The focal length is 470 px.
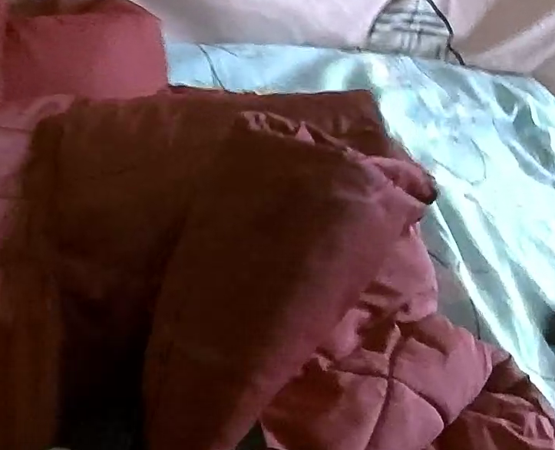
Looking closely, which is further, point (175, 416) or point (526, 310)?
point (526, 310)

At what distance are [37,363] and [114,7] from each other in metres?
0.248

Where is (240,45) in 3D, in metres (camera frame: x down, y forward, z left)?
(-0.158, 0.397, 0.027)

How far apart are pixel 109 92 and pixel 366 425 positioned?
0.215m

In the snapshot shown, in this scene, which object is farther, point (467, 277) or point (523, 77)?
point (523, 77)

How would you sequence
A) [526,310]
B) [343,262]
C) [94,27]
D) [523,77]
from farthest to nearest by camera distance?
[523,77], [526,310], [94,27], [343,262]

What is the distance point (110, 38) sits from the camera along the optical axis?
9.91 inches

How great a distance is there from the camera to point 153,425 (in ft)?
0.266

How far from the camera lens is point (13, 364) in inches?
3.75

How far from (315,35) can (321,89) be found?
8.5 cm

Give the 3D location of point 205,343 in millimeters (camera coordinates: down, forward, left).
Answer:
(20, 79, 12)

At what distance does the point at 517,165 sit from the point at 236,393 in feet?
1.678

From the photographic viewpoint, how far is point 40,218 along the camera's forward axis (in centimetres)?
11.8

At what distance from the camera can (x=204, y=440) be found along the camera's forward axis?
77mm

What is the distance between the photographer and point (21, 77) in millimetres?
215

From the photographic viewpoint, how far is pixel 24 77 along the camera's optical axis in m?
0.216

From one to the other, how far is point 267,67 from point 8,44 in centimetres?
22.7

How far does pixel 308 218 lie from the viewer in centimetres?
7.4

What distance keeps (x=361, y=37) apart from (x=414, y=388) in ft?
1.374

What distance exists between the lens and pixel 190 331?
81 millimetres

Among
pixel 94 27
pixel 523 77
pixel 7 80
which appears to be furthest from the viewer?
pixel 523 77

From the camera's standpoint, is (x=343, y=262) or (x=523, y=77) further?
(x=523, y=77)

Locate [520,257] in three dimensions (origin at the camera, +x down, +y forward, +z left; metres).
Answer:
(0.024, 0.373, -0.213)
